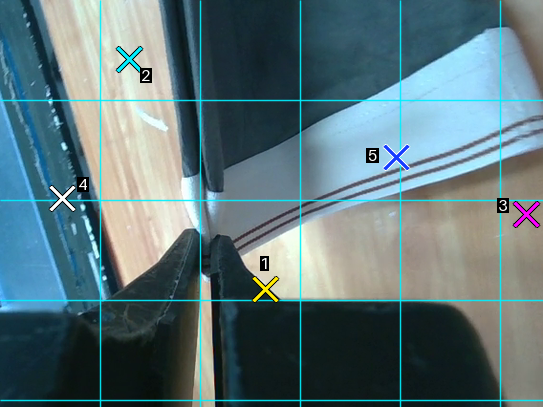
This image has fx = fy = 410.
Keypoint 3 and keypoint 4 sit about 38.3 cm from each other.
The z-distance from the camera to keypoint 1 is 9.5 cm.
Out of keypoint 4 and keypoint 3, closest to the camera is keypoint 3.
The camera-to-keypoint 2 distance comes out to 25.4 cm.
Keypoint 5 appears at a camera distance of 15.3 cm.
